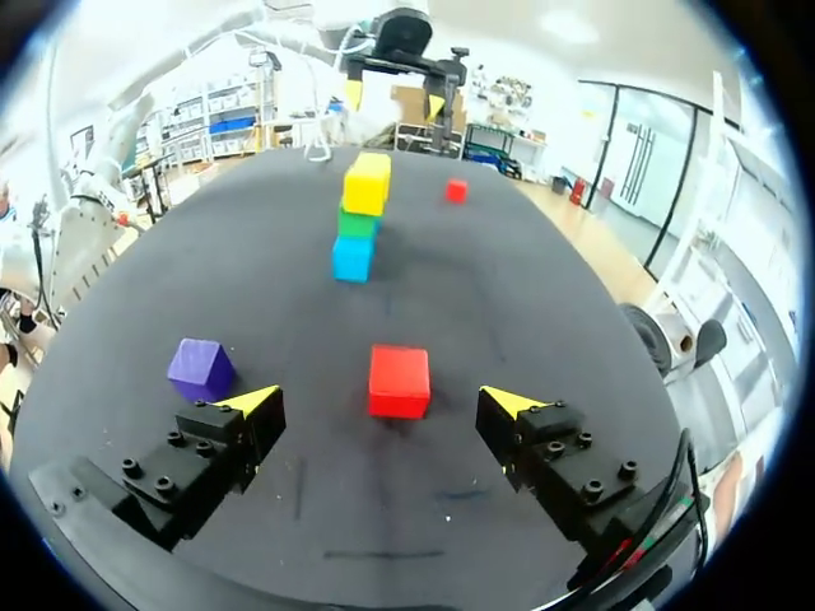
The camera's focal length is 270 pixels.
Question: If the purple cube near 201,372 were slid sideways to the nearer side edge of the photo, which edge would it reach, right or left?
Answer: left

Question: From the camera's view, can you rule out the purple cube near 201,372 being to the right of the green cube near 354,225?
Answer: yes

